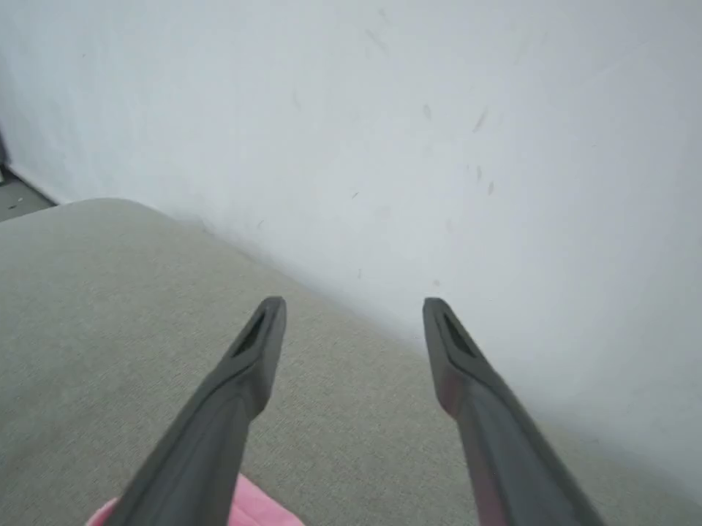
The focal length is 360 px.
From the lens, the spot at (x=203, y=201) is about 75.0 cm away.
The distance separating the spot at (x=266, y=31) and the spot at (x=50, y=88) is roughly 85.1 cm.
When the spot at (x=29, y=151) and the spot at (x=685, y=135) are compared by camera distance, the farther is the spot at (x=29, y=151).
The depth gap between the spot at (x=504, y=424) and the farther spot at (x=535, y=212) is 32.4 cm.
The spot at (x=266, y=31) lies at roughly 49.4 cm from the camera.
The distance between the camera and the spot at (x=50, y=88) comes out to 95.2 cm.
